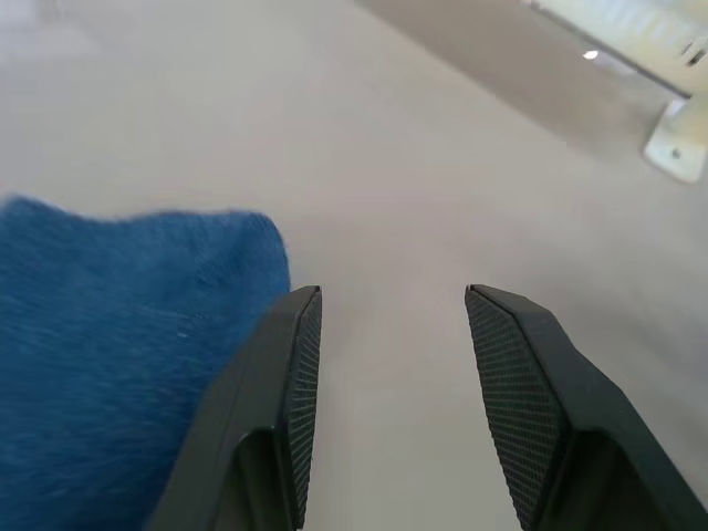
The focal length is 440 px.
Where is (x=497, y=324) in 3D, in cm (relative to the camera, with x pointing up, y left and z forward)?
(-1.1, -2.7, 8.4)

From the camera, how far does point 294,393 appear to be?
6.8cm

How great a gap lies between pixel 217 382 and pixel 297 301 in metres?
0.025

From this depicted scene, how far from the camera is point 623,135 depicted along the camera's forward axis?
0.362 meters

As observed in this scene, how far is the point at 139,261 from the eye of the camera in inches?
5.46

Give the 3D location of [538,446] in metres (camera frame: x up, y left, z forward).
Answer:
(-0.027, -0.028, 0.065)

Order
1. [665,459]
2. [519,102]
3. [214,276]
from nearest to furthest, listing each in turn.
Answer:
1. [665,459]
2. [214,276]
3. [519,102]

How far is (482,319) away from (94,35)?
24.9 centimetres

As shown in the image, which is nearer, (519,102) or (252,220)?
(252,220)

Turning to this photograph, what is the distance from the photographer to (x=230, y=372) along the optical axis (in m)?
0.067

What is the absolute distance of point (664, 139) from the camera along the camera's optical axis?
1.186ft

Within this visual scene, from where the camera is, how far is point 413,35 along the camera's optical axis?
35.9cm

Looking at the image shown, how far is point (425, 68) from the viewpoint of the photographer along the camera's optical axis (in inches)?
12.84

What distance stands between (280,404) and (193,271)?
91 mm

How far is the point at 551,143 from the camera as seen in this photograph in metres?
0.312

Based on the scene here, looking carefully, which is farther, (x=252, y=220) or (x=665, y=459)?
(x=252, y=220)

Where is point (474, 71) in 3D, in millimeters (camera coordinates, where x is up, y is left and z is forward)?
(160, -97, 351)

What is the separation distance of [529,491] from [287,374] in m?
0.043

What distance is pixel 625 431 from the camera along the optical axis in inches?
2.27

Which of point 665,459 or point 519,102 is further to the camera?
point 519,102

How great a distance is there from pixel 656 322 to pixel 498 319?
0.591ft

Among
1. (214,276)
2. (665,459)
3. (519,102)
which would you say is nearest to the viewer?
(665,459)

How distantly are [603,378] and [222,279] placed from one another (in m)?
0.112
